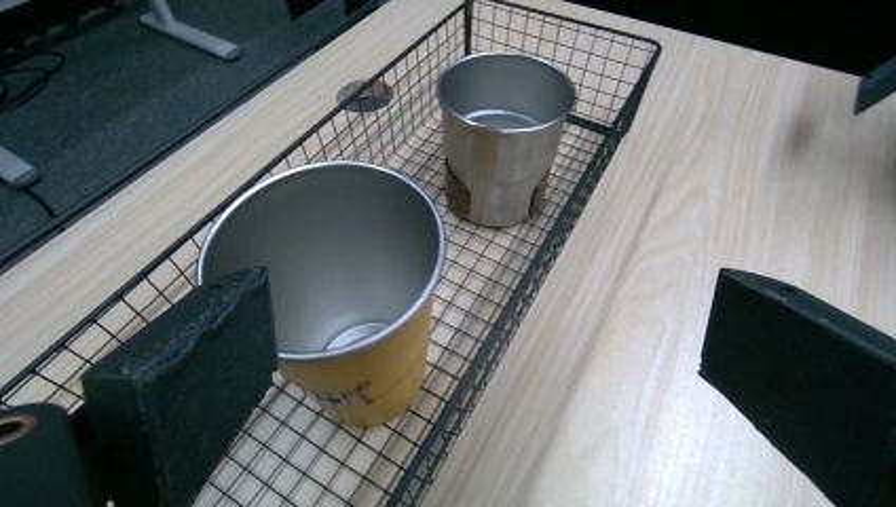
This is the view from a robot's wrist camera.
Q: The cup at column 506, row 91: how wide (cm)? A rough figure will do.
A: 6
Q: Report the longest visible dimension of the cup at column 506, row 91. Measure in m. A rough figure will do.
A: 0.11
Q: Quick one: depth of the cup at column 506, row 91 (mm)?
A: 294
